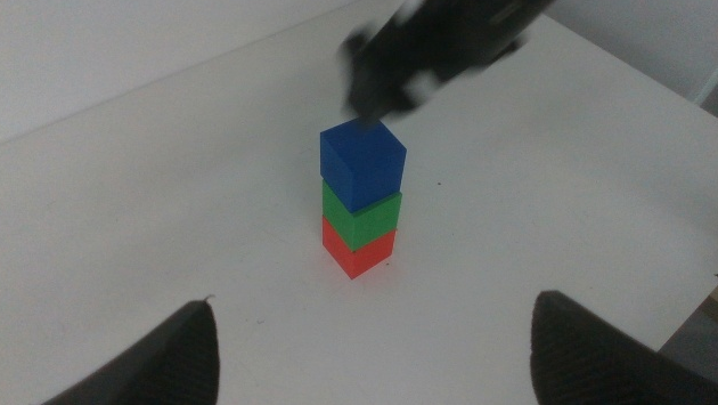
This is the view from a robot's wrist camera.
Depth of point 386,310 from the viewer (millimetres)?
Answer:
486 millimetres
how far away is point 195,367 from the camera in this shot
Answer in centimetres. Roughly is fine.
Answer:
11 centimetres
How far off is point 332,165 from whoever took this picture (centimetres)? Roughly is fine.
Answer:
42 centimetres
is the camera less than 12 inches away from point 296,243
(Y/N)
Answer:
N
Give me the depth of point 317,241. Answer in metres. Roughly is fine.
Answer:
0.53 metres
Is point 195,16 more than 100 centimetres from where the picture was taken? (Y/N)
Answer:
N
